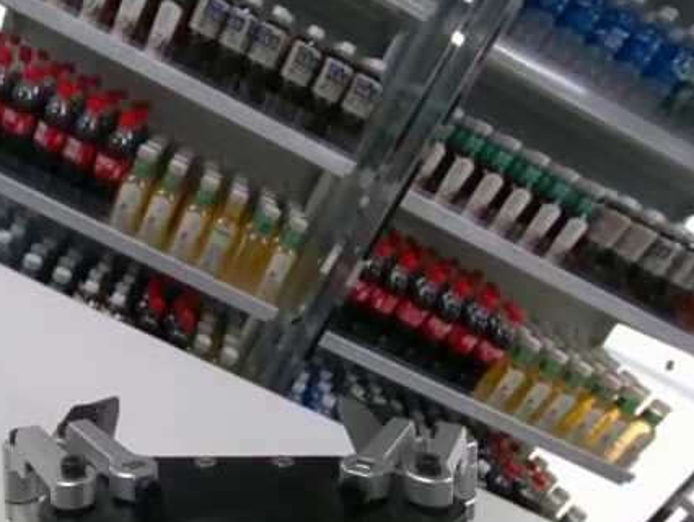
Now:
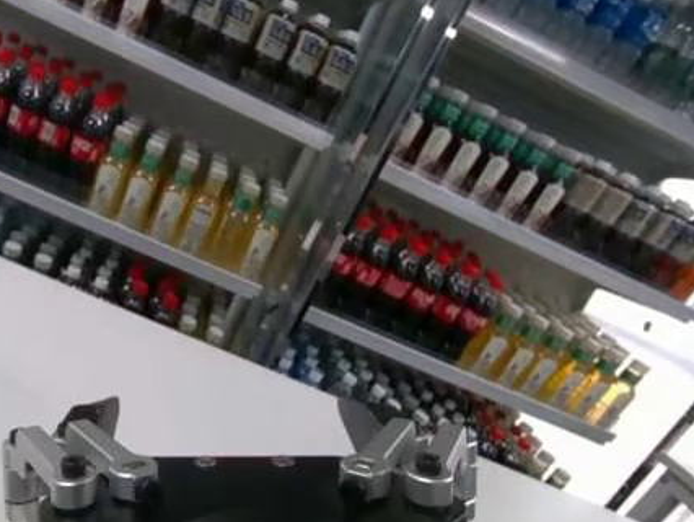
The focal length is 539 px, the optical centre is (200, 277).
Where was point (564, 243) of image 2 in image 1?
[585, 278]
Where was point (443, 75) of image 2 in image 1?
[468, 106]
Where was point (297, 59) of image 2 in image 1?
[321, 86]
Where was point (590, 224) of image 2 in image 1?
[613, 260]
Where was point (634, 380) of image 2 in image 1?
[655, 420]
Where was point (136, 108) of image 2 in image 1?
[159, 128]
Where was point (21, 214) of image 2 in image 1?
[43, 227]
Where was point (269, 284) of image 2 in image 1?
[285, 308]
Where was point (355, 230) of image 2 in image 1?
[374, 257]
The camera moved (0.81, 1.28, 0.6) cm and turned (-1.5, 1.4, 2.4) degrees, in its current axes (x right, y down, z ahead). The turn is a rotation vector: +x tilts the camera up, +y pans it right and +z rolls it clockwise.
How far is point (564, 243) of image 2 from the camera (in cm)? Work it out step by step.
Match in image 1: (585, 278)
Lens distortion: small
With the camera's turn undone = (585, 278) rotated by (1.5, -1.4, -2.4) degrees = (565, 248)
Disparity in y = 248 - 243 = 5 px, too small to triangulate
Estimated depth: about 122.4 cm
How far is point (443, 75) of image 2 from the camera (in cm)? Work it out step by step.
Match in image 1: (468, 106)
Lens distortion: small
With the camera's turn undone = (468, 106) rotated by (1.5, -1.4, -2.4) degrees = (446, 82)
Disparity in y = 82 - 75 = 7 px, too small to triangulate
Estimated depth: about 135.6 cm
